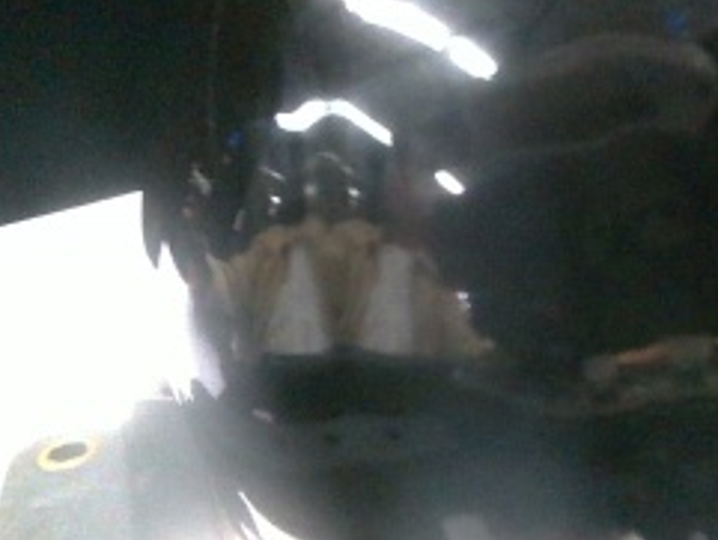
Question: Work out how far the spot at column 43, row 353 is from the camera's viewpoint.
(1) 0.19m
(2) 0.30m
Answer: (2) 0.30m

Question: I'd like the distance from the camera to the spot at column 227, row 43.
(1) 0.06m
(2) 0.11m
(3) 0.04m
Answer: (1) 0.06m

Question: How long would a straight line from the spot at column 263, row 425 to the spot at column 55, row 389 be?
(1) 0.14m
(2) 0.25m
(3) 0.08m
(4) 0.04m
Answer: (2) 0.25m

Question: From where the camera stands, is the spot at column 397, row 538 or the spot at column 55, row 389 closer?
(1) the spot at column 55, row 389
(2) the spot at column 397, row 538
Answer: (2) the spot at column 397, row 538

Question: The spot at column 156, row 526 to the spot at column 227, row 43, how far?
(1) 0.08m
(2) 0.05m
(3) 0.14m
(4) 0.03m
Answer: (2) 0.05m

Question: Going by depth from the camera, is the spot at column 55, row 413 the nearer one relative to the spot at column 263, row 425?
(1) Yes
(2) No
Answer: (2) No

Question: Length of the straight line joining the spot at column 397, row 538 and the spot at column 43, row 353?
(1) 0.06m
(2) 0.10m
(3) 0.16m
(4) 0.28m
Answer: (4) 0.28m

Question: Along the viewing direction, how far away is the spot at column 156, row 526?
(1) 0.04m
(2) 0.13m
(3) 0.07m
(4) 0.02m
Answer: (3) 0.07m

